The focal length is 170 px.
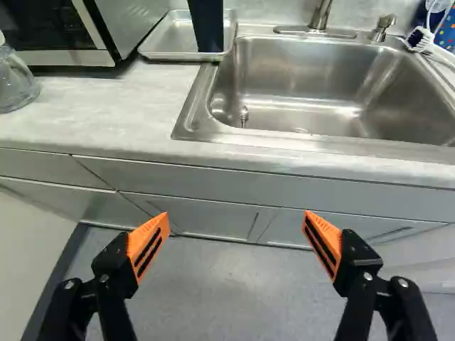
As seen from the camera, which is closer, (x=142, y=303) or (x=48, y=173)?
(x=48, y=173)

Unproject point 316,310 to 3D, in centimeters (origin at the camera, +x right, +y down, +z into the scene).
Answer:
(38.8, 63.4, 80.0)

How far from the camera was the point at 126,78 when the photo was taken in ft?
1.32

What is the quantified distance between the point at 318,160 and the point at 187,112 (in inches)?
10.25

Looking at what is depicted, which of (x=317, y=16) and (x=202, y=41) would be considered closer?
(x=202, y=41)

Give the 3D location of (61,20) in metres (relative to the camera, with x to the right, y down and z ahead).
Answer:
(-0.320, -0.289, 0.296)

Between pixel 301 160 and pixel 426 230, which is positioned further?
pixel 426 230

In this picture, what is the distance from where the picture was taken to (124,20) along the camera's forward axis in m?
0.37

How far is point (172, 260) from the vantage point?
89.7 centimetres

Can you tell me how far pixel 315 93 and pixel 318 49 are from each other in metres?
0.14

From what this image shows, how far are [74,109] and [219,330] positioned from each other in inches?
37.91

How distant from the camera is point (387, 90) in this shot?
0.52 m

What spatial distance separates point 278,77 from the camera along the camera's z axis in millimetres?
583

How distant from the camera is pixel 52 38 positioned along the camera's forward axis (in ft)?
1.05

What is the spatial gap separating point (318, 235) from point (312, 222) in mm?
12

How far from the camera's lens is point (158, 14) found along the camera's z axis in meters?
0.50

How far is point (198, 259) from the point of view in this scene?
2.963ft
